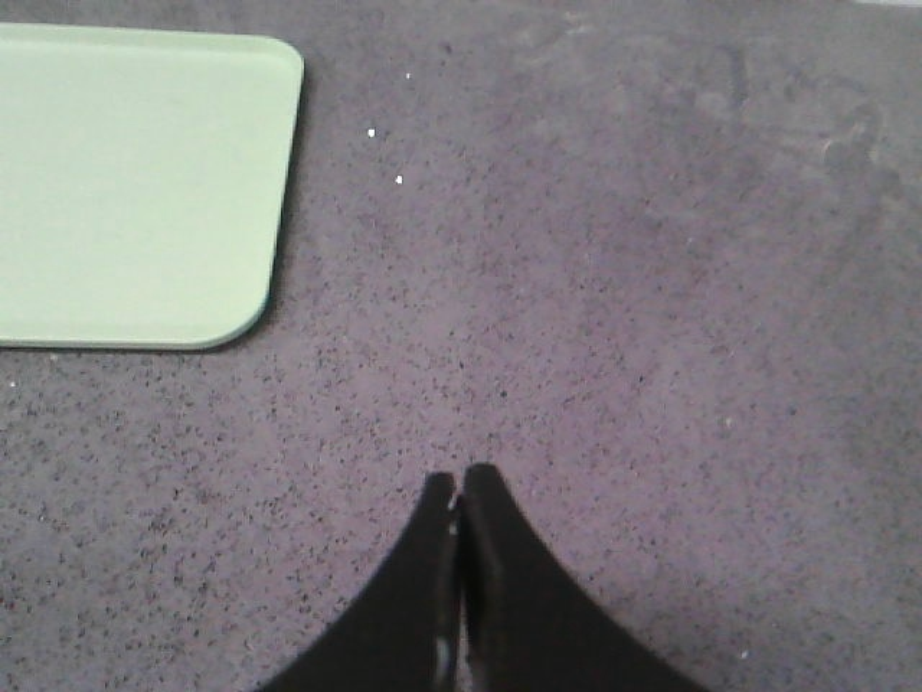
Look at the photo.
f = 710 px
Relative to the camera, the green tray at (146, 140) sits at a depth of 443 mm.
The planar move that aligns the end effector with the green tray is 198 mm left and 25 mm up.
